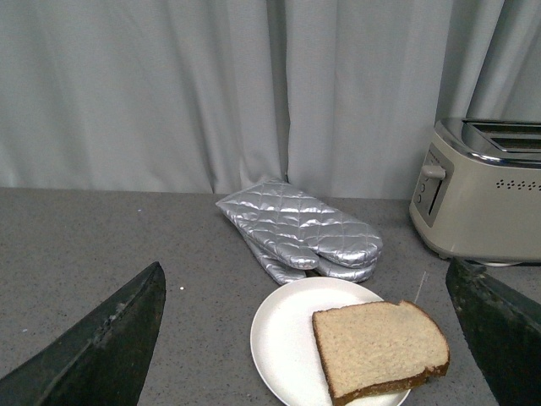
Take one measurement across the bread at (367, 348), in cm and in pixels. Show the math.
Actual size ≈ 14.1 cm
Opposite edges: (321, 360), (440, 330)
Apparent size = √((440 - 321)² + (360 - 330)²) = 123 px
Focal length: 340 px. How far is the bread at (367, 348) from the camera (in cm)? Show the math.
Depth = focal length × actual size / apparent size = 340 × 14.1 / 123 = 39.0 cm
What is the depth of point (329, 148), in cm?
62.0
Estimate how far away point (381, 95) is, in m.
0.571
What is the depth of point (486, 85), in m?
0.571
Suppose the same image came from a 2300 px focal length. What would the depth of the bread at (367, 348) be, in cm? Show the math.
Depth = focal length × actual size / apparent size = 2300 × 14.1 / 123 = 263.7 cm
